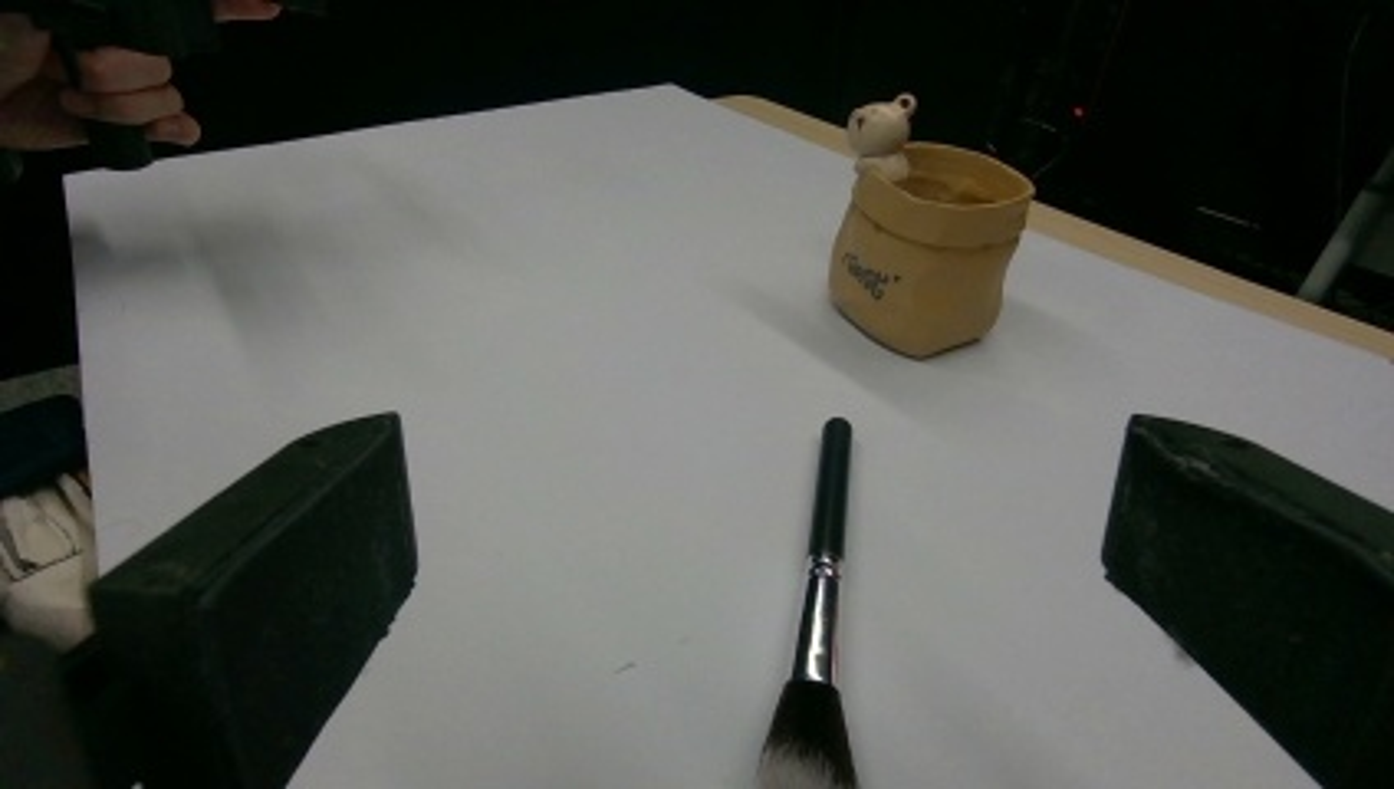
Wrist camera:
the pot vs the brush nearer - the brush
estimated width of the pot - 3 in
